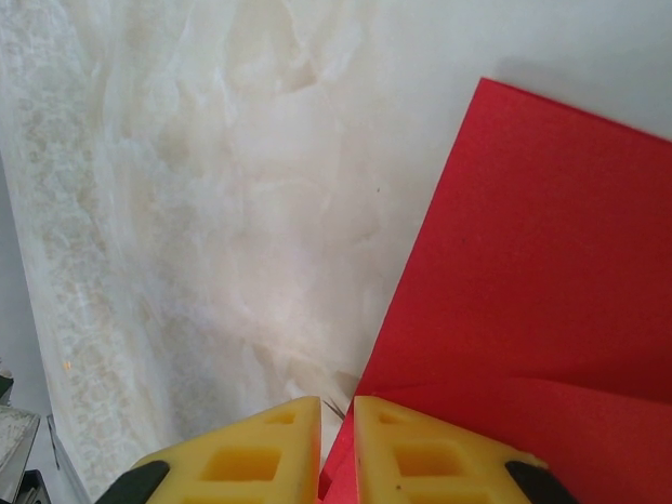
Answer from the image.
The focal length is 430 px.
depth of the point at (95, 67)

180 millimetres

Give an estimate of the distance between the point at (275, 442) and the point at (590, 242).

56 millimetres

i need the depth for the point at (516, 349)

64 millimetres

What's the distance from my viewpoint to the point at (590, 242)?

55 millimetres

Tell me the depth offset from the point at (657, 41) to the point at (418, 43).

22 millimetres

